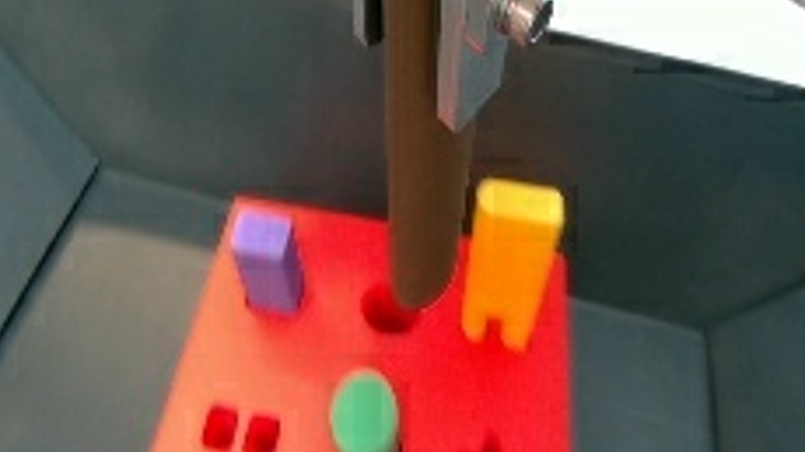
The actual distance between the green cylinder at 365,418 and the purple block at 264,247 is close to 9.5 cm.
The purple block at 264,247 has a width of 3.3 cm.
The estimated depth of the purple block at 264,247 from the camera is 30.8 cm.
